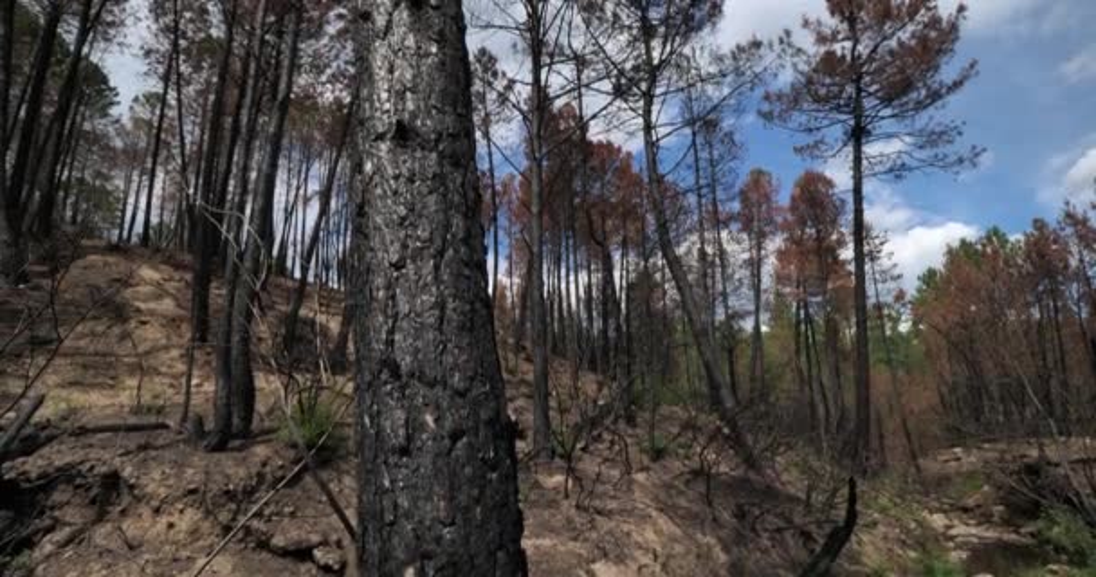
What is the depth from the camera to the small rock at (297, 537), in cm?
370.7
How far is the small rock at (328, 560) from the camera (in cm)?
361.3
